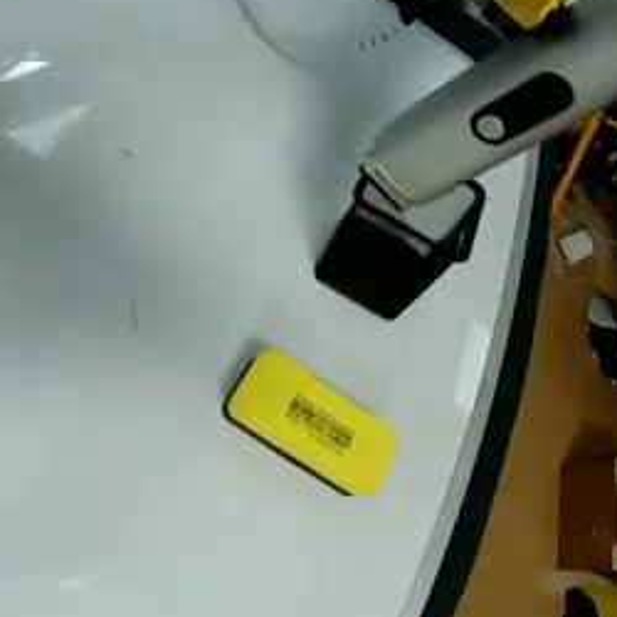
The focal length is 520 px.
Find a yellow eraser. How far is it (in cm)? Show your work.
Location: (282, 401)
Edges: (242, 376), (386, 472)
Size in pixels = √((386 - 242)² + (472 - 376)²) = 173 px
Actual size ≈ 11.1 cm
Depth = focal length · actual size / size in pixels = 520 · 11.1 / 173 = 33.4 cm
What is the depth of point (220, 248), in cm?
35.4
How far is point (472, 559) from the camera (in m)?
0.369
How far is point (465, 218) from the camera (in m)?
0.317
